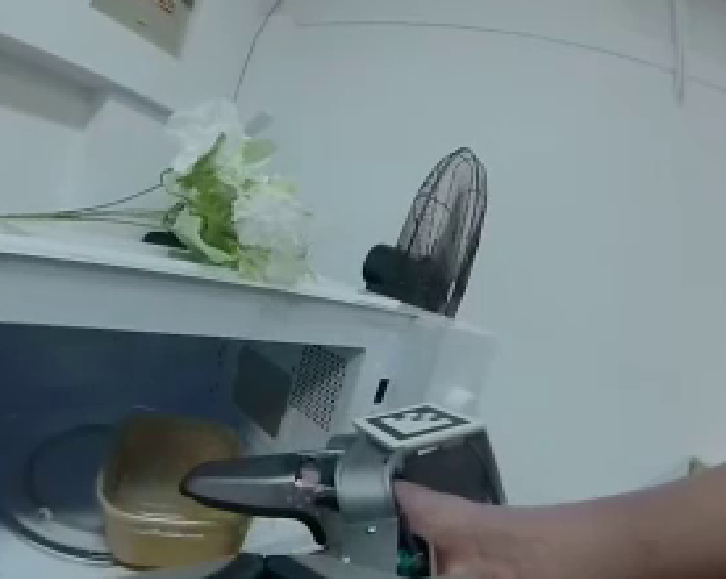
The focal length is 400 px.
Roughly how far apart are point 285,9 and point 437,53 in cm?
77.1

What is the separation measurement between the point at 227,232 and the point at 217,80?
1.65 m

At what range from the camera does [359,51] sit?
171.0 centimetres

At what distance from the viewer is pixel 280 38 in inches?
69.22

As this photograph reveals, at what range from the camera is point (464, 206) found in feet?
4.05

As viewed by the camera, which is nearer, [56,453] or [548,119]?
[56,453]

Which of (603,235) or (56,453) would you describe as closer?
(56,453)

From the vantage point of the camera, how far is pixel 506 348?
157.4cm

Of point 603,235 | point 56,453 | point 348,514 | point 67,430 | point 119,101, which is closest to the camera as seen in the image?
point 348,514

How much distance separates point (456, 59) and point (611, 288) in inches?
42.30

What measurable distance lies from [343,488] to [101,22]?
1448 mm

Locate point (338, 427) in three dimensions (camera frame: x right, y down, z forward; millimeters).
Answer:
(-18, 116, 324)

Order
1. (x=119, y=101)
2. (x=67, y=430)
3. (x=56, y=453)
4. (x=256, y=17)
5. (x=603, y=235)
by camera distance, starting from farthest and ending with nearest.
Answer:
1. (x=256, y=17)
2. (x=603, y=235)
3. (x=119, y=101)
4. (x=67, y=430)
5. (x=56, y=453)

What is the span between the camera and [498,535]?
0.545ft

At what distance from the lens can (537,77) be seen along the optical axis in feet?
5.10

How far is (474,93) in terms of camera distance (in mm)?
1609

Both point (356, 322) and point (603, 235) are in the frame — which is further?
point (603, 235)

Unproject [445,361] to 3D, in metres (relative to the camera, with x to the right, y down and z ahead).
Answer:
(0.070, 0.058, 0.332)

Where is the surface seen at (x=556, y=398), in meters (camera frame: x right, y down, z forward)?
(0.775, 0.402, 1.527)

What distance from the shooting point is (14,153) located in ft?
3.00

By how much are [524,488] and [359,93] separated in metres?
1.79

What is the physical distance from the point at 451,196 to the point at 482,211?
0.12 m

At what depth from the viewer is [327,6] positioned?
1.74 metres
